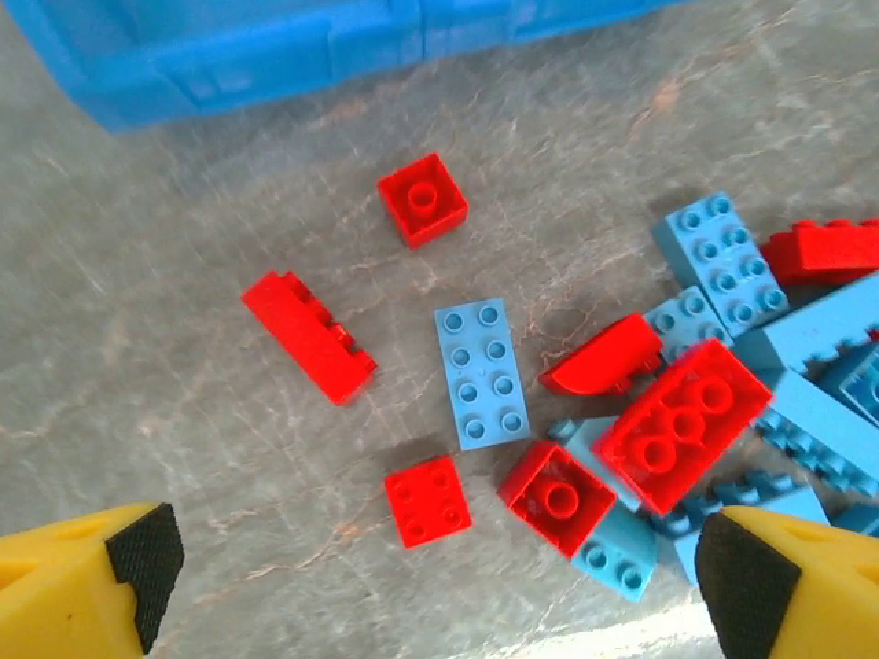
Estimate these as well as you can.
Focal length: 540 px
<question>In this wrist-cam shot, is the blue bin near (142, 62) on the left or the right side of the fingers?</question>
<answer>Left.</answer>
<question>Where along the depth axis is the blue bin, counting from the camera? Answer in cm. Round it.</question>
<answer>22 cm.</answer>
<question>gap between jaw tips and the light blue brick near (489, 412)? Answer in cm. Round it.</question>
<answer>15 cm.</answer>
